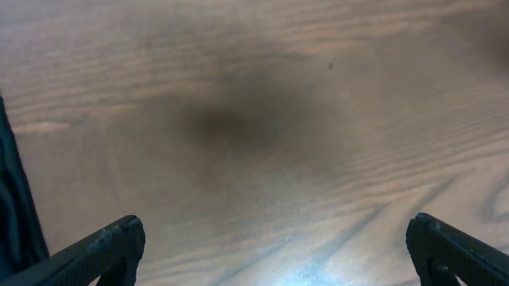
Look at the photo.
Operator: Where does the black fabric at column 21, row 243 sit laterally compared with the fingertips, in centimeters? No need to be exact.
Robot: left 22 cm
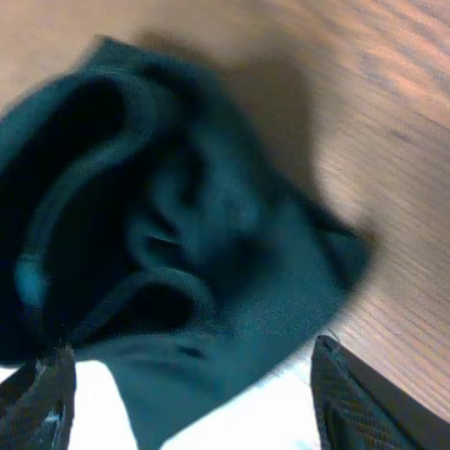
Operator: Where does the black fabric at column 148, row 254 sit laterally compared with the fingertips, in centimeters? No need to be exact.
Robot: left 2 cm
